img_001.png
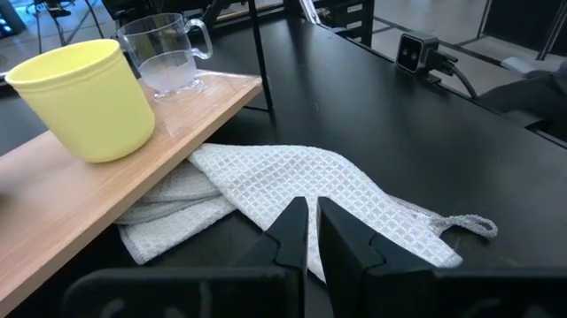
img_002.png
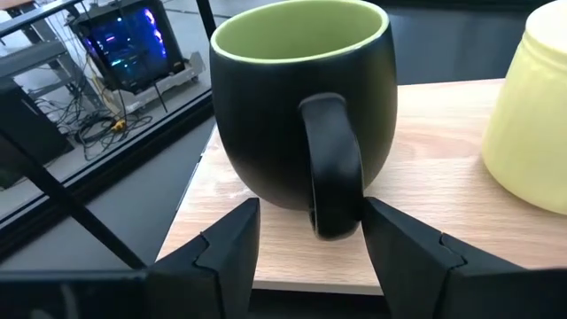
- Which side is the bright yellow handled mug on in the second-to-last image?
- Left.
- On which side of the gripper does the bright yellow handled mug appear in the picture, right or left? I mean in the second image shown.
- Right.
